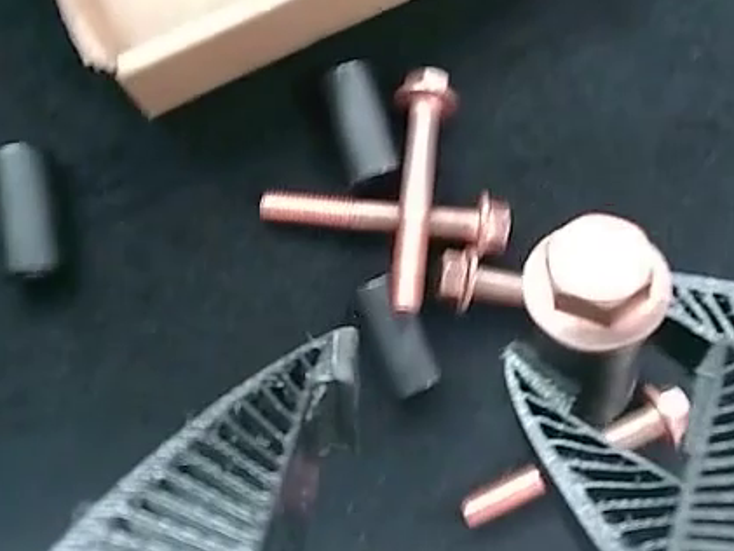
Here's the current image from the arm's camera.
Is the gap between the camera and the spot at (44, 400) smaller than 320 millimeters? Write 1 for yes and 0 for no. 1
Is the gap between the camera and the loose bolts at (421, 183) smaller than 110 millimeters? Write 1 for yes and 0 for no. 0
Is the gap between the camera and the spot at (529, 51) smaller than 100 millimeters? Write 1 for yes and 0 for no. 0
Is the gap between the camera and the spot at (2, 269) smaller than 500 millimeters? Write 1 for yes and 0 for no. 1
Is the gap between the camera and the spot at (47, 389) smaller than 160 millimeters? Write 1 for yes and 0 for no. 0
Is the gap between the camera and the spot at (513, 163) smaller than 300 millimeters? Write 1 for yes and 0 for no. 1
